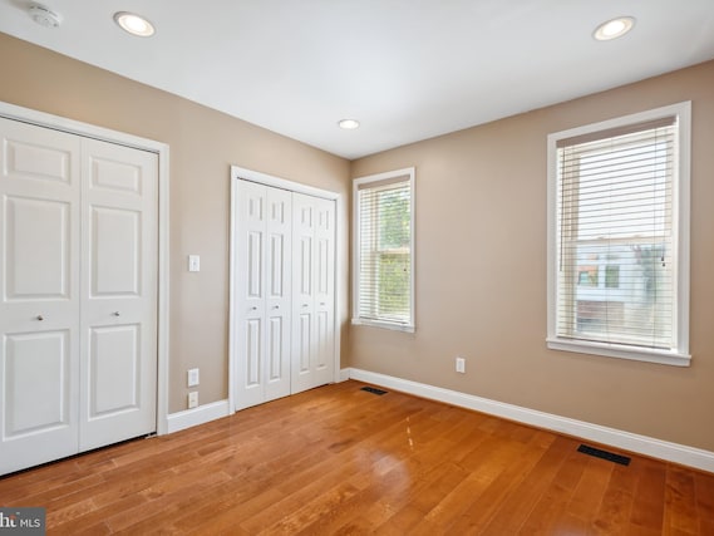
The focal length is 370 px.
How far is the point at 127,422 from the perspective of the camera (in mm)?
2618

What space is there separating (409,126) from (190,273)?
228 cm

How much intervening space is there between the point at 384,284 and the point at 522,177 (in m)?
1.73

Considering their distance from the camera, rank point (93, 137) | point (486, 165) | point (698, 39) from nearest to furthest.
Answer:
point (698, 39), point (93, 137), point (486, 165)

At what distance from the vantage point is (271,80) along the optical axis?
261 cm

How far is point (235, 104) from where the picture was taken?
117 inches

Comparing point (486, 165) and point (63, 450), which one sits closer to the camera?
point (63, 450)

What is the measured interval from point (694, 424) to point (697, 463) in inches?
9.2

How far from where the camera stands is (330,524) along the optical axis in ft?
5.89

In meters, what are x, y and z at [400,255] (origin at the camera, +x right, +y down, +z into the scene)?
(0.47, -0.13, 3.90)

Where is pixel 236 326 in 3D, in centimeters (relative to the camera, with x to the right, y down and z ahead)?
(-104, 51, 322)

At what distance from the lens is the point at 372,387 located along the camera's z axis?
13.1 ft

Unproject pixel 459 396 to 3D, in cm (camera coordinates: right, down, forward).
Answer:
(95, 118, 339)

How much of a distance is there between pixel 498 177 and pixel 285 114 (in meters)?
1.91

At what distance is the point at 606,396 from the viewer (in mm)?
2642

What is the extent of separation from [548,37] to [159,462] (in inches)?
136

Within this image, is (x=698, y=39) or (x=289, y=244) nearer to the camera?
(x=698, y=39)

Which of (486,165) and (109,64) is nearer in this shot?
(109,64)

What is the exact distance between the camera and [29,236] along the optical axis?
2.23 meters

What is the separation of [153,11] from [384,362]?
341 centimetres

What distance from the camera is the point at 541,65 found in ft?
7.76

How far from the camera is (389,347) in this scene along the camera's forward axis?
3956 millimetres

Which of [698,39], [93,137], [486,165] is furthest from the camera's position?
[486,165]
